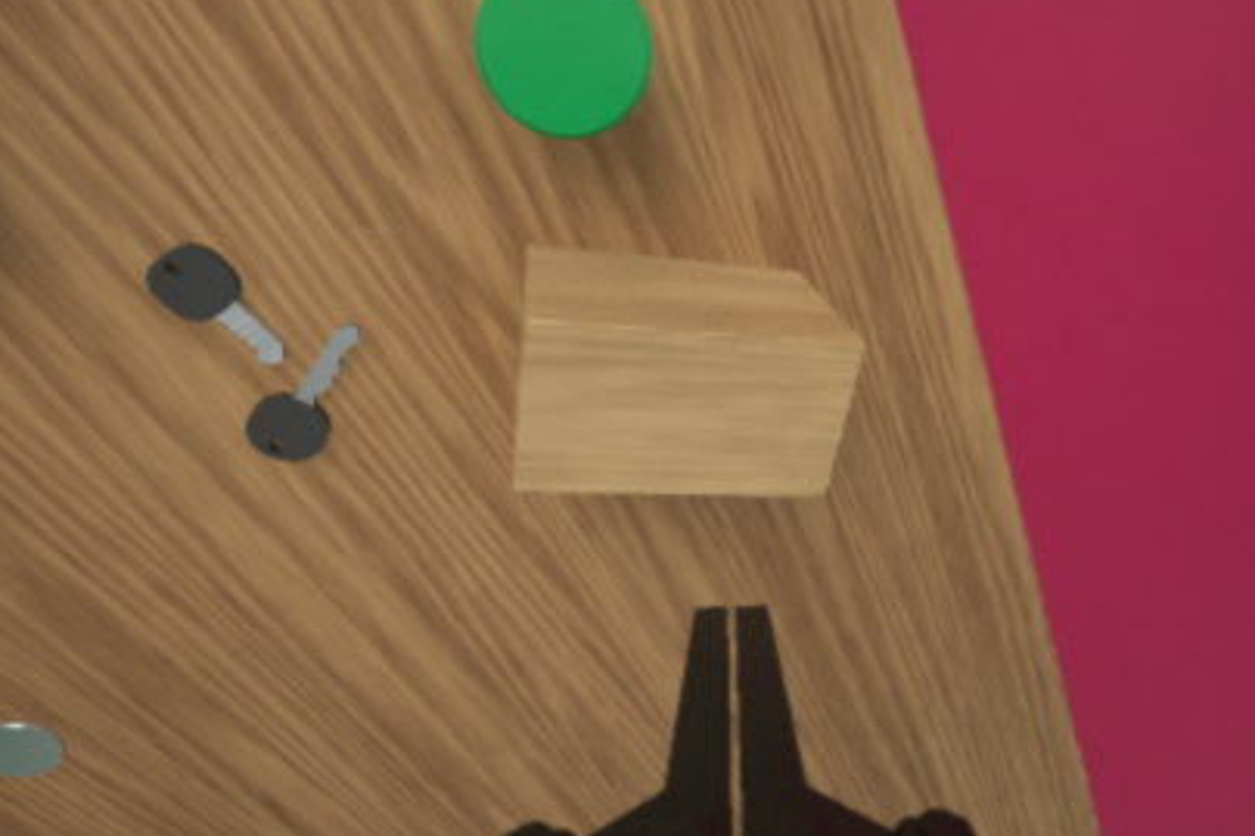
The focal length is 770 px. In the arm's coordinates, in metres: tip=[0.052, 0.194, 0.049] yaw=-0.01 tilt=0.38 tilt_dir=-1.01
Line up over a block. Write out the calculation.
Block: pixel (675, 377)
Spot straight below the gripper: (670, 431)
Error right in the picture ≈ 0.002 m
Error up in the picture ≈ 0.015 m
Picture right, in the arm's axes = (cos(yaw), sin(yaw)) = (cos(-0.01), sin(-0.01)) = (1.000, -0.010)
Picture up, in the arm's axes = (-sin(yaw), cos(yaw)) = (0.010, 1.000)
Move = error right × picture right + error up × picture up = 0.002 × (1.000, -0.010) + 0.015 × (0.010, 1.000) = (0.002, 0.015) m
New position = tip + move = (0.052, 0.194) + (0.002, 0.015) = (0.054, 0.209) m
Length of the move = √(0.002² + 0.015²) = 0.015 m
Lined up already (within 0.02 m)? 0.015 < 0.02, so yes
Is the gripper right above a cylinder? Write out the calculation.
Cylinder: pixel (563, 45)
Spot straight below the gripper: (670, 431)
Error right in the picture ≈ -0.015 m
Error up in the picture ≈ 0.089 m
Picture right, in the arm's axes = (cos(yaw), sin(yaw)) = (cos(-0.01), sin(-0.01)) = (1.000, -0.010)
Picture up, in the arm's axes = (-sin(yaw), cos(yaw)) = (0.010, 1.000)
Move = error right × picture right + error up × picture up = -0.015 × (1.000, -0.010) + 0.089 × (0.010, 1.000) = (-0.014, 0.089) m
New position = tip + move = (0.052, 0.194) + (-0.014, 0.089) = (0.038, 0.283) m
Length of the move = √((-0.014)² + 0.089²) = 0.090 m
Lined up (within 0.02 m)? 0.090 ≥ 0.02, so no
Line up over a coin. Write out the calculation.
Coin: pixel (17, 747)
Spot straight below the gripper: (670, 431)
Error right in the picture ≈ -0.215 m
Error up in the picture ≈ -0.119 m
Picture right, in the arm's axes = (cos(yaw), sin(yaw)) = (cos(-0.01), sin(-0.01)) = (1.000, -0.010)
Picture up, in the arm's axes = (-sin(yaw), cos(yaw)) = (0.010, 1.000)
Move = error right × picture right + error up × picture up = -0.215 × (1.000, -0.010) + (-0.119) × (0.010, 1.000) = (-0.216, -0.117) m
New position = tip + move = (0.052, 0.194) + (-0.216, -0.117) = (-0.164, 0.077) m
Length of the move = √((-0.216)² + (-0.117)²) = 0.246 m
Lined up already (within 0.02 m)? 0.246 ≥ 0.02, so no
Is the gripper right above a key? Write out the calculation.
Key: pixel (299, 408)
Spot straight below the gripper: (670, 431)
Error right in the picture ≈ -0.101 m
Error up in the picture ≈ -0.008 m, after correcting for the viewing angle (in raw pixels, the point is above the landing spot)
Picture right, in the arm's axes = (cos(yaw), sin(yaw)) = (cos(-0.01), sin(-0.01)) = (1.000, -0.010)
Picture up, in the arm's axes = (-sin(yaw), cos(yaw)) = (0.010, 1.000)
Move = error right × picture right + error up × picture up = -0.101 × (1.000, -0.010) + (-0.008) × (0.010, 1.000) = (-0.101, -0.007) m
New position = tip + move = (0.052, 0.194) + (-0.101, -0.007) = (-0.049, 0.187) m
Length of the move = √((-0.101)² + (-0.007)²) = 0.101 m
Lined up (within 0.02 m)? 0.101 ≥ 0.02, so no
